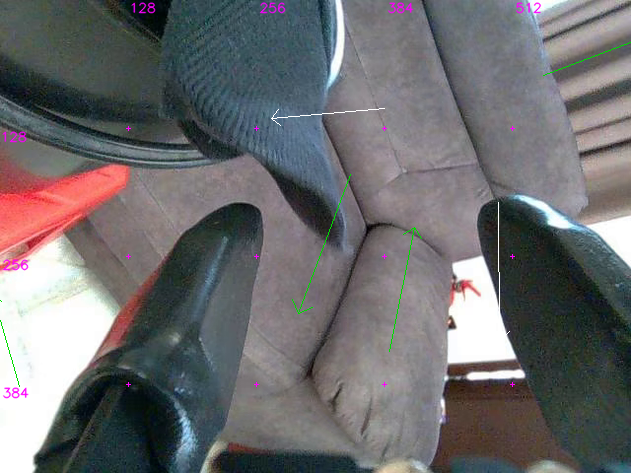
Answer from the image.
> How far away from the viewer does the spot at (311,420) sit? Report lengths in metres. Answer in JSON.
{"value_m": 0.733}
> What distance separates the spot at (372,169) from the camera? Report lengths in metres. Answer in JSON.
{"value_m": 0.964}
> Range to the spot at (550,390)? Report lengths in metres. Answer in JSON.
{"value_m": 0.073}
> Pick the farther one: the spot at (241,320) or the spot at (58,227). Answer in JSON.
{"value": "spot at (58,227)"}
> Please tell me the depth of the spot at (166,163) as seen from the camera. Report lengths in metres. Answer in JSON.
{"value_m": 0.204}
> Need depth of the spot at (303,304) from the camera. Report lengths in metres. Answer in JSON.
{"value_m": 0.695}
